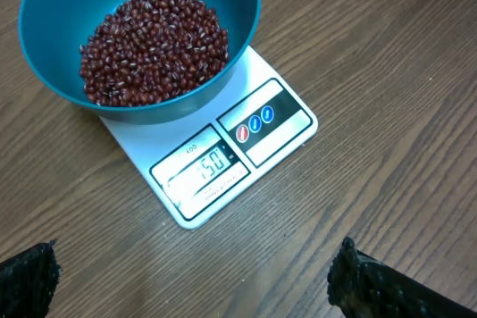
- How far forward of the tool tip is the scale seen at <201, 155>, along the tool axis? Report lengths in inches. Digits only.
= 6
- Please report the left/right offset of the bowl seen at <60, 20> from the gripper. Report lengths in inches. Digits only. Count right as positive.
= -4
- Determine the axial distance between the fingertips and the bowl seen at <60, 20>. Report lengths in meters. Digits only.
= 0.19
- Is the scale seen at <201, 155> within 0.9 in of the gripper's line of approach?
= no
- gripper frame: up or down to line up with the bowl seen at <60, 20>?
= up
